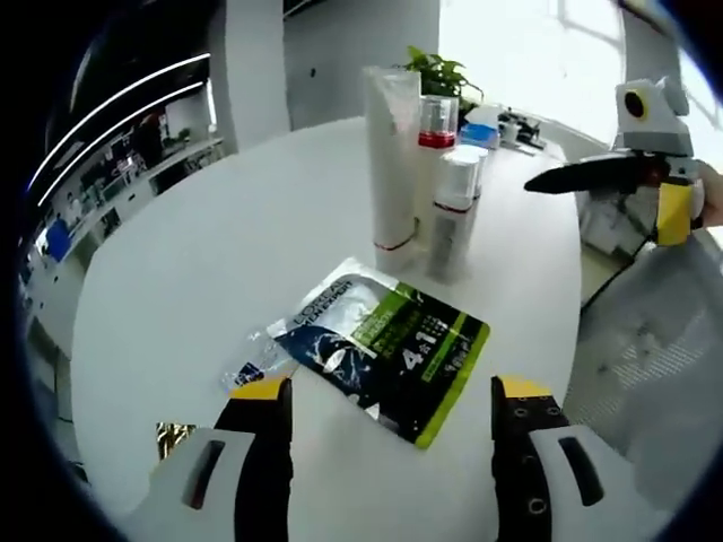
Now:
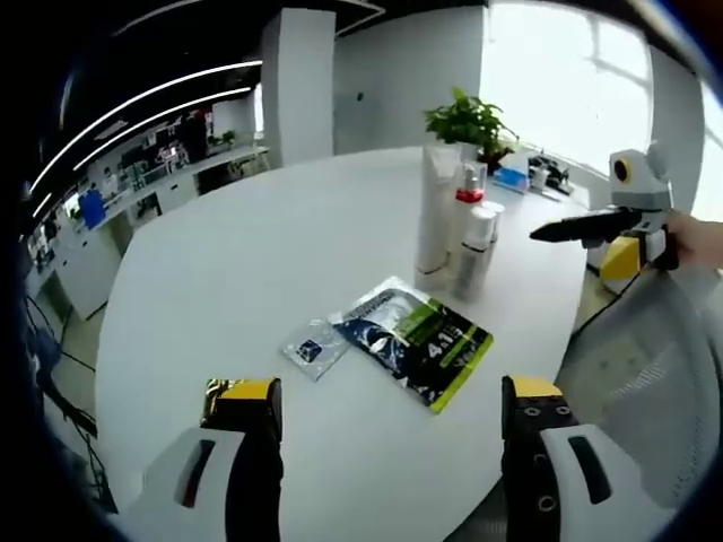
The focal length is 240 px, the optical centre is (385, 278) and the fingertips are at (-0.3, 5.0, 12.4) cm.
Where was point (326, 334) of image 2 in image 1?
[267, 352]
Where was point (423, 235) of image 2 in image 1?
[380, 198]
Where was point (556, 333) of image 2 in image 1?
[564, 312]
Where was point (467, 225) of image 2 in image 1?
[438, 178]
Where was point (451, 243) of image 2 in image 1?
[419, 205]
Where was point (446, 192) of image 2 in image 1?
[405, 135]
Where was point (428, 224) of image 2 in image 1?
[386, 181]
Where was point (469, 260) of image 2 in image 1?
[446, 225]
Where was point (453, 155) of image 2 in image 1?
[410, 84]
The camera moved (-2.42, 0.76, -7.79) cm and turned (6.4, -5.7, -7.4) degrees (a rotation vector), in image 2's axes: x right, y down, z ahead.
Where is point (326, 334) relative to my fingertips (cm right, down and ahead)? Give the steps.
In image 1: (267, 352)
Lens distortion: too large to triangulate
Estimated depth ≈ 26.0 cm
Right of the camera ≈ -6.6 cm
Down from the camera ≈ 6.4 cm
From the fingertips = (right, down, depth) − fingertips = (-6.6, 6.4, 26.0) − (-0.3, 5.0, 12.4) = (-6.3, 1.4, 13.6) cm
Is that point where the fingertips would close? no
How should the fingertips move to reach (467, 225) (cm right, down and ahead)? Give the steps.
In image 1: (438, 178)
Lens distortion: too large to triangulate
Estimated depth ≈ 25.4 cm
Right of the camera ≈ 9.2 cm
Down from the camera ≈ -6.0 cm
From the fingertips = (right, down, depth) − fingertips = (9.2, -6.0, 25.4) − (-0.3, 5.0, 12.4) = (9.5, -11.0, 13.0) cm
Is that point where the fingertips would close? no
